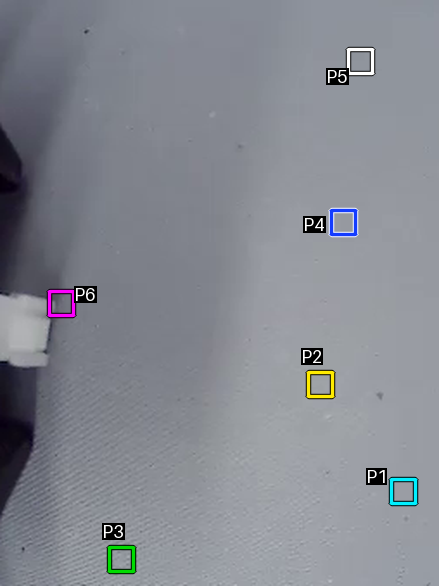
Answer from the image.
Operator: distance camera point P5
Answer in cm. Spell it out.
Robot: Nine centimetres
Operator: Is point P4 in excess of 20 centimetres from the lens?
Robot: No
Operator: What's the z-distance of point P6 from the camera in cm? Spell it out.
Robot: Eight centimetres
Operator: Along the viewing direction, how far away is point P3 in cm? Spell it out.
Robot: Eight centimetres
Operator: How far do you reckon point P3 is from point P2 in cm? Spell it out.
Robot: Five centimetres
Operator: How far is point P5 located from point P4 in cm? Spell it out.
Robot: Four centimetres
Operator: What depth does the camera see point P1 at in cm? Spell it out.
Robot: Eight centimetres
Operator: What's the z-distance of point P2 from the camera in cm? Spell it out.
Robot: Eight centimetres
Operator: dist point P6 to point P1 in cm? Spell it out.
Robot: Seven centimetres
